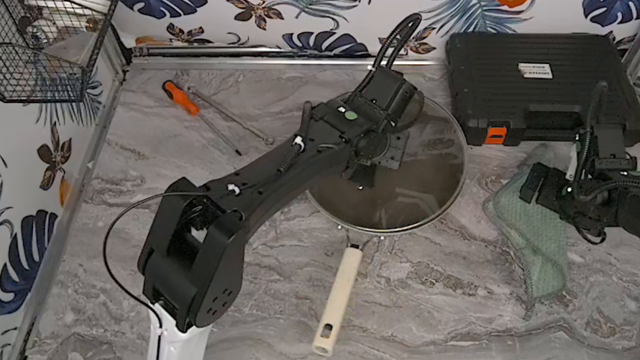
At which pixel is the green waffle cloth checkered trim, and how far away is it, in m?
(538, 236), 0.944 m
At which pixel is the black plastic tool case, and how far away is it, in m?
(518, 86), 1.113 m
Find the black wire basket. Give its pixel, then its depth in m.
(32, 23), 0.859 m
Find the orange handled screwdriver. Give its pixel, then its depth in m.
(170, 88), 1.162 m
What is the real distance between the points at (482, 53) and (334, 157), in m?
0.69
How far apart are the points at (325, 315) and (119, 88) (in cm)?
77.3
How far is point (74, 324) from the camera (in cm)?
86.9
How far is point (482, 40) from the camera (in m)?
1.20
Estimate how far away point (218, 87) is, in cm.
120.2
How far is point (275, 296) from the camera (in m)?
0.90
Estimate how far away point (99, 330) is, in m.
0.87
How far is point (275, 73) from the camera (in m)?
1.23
